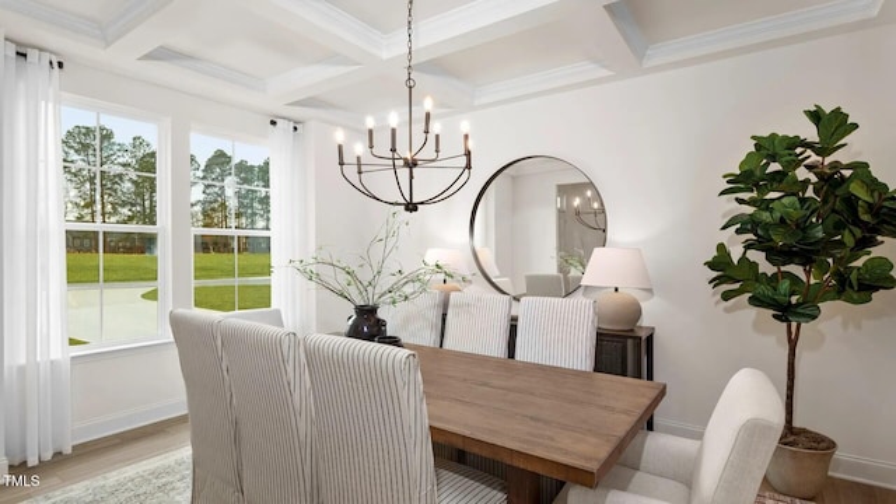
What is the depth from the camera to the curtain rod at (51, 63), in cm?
302.7
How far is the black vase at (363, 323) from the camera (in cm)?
239.8
